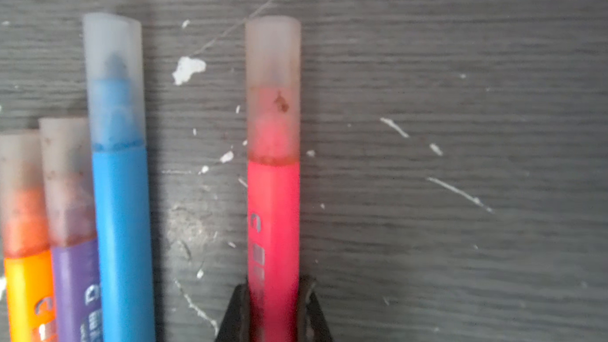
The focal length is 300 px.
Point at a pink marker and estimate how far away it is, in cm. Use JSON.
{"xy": [266, 166], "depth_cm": 8.0}
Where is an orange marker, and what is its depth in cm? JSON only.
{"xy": [30, 298], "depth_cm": 9.5}
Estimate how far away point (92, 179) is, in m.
0.089
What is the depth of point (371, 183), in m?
0.091
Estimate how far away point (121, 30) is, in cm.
8.4
